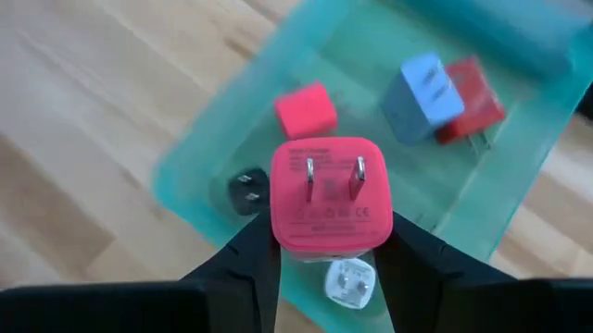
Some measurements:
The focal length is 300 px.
If you set aside whichever of the pink plug block seen at [329, 196] and the grey-blue plug block seen at [422, 85] is farther from the camera, is the grey-blue plug block seen at [422, 85] what remains?
[A] yes
[B] no
Answer: B
Going to the red block seen at [306, 111] after the grey-blue plug block seen at [422, 85], would the gripper head right or left?
[A] right
[B] left
Answer: B
Trading the positions of the grey-blue plug block seen at [422, 85] and the pink plug block seen at [329, 196], which of them, the pink plug block seen at [329, 196] or the grey-blue plug block seen at [422, 85], moves to the right?
[A] the pink plug block
[B] the grey-blue plug block
Answer: A
To touch the pink plug block seen at [329, 196], would the camera have to travel farther than the grey-blue plug block seen at [422, 85] is from it?
[A] no
[B] yes
Answer: A
Scanning the photo from top to bottom, do you reach the pink plug block seen at [329, 196] after the red block seen at [306, 111]?
[A] yes
[B] no
Answer: A
